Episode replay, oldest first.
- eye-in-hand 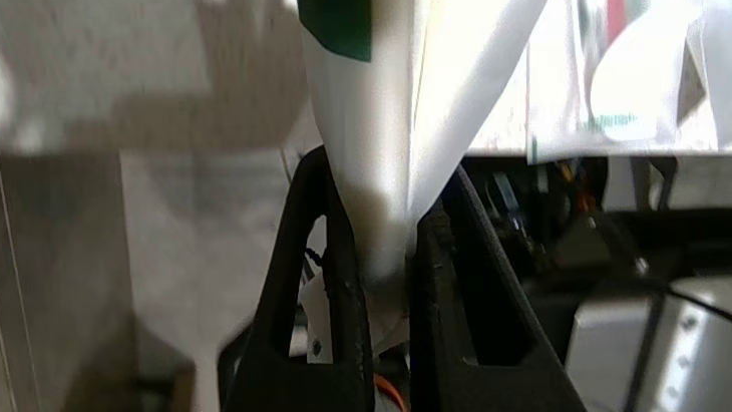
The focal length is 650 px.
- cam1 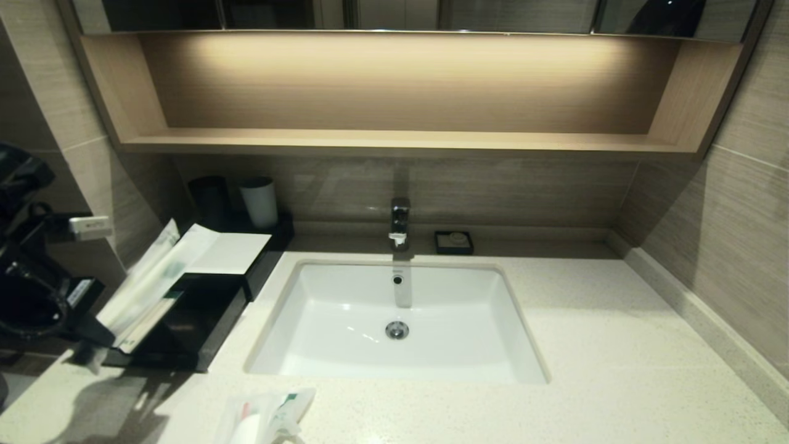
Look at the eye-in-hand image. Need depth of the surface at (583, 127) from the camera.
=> 29.9 centimeters
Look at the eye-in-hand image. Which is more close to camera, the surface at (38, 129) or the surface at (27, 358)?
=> the surface at (38, 129)
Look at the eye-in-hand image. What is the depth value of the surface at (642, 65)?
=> 29.5 centimeters
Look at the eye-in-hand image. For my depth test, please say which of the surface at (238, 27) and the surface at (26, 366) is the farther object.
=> the surface at (26, 366)
